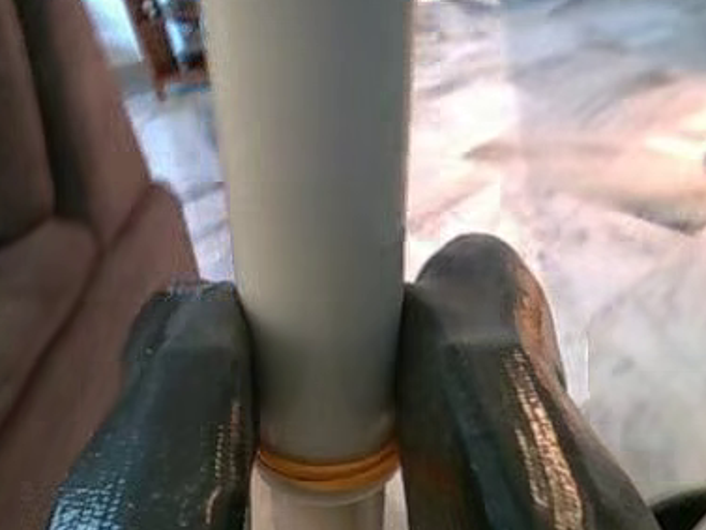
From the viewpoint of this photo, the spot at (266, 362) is 9.1 centimeters away.
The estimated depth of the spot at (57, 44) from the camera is 82.9 centimeters.
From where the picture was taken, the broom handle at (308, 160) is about 7.6 centimeters away.
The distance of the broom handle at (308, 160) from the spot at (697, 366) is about 121.8 centimeters.
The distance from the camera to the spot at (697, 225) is 145.4 centimeters.
